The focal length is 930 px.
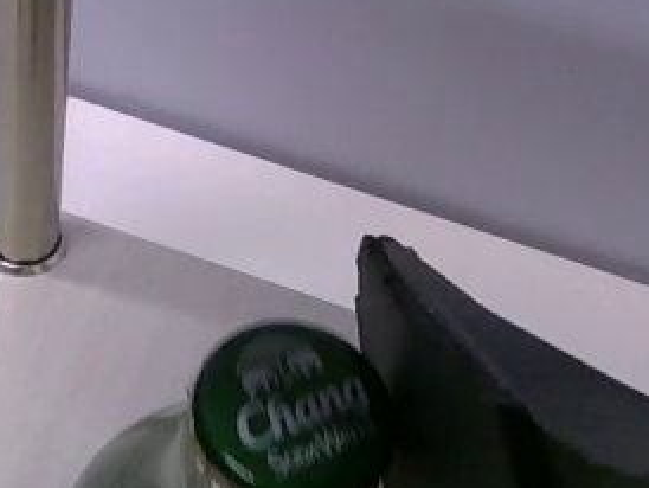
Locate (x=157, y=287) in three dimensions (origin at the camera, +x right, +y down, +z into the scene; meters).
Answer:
(-0.059, 0.015, 0.325)

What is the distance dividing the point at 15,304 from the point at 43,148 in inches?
2.27

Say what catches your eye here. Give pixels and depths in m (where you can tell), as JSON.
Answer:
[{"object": "capped clear bottle", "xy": [285, 420]}, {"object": "metal post", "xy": [29, 5], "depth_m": 0.240}]

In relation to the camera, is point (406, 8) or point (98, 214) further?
point (98, 214)

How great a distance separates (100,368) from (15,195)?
63 mm

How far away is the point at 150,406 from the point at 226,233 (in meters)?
0.14

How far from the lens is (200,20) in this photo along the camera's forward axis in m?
0.41

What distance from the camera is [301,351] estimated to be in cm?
12.8

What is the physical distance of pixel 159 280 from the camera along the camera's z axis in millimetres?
327

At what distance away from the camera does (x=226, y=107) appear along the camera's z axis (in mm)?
451

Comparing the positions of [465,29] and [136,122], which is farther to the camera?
[136,122]

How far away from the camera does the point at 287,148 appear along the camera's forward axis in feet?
1.51

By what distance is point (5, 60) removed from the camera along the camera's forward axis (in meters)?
0.25

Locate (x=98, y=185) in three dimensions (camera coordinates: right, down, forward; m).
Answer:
(-0.105, -0.027, 0.423)

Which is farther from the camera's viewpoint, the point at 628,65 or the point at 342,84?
the point at 342,84

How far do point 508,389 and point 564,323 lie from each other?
366 millimetres

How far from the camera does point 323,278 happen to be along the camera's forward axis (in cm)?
42.0

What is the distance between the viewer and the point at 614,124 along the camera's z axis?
40.7 centimetres
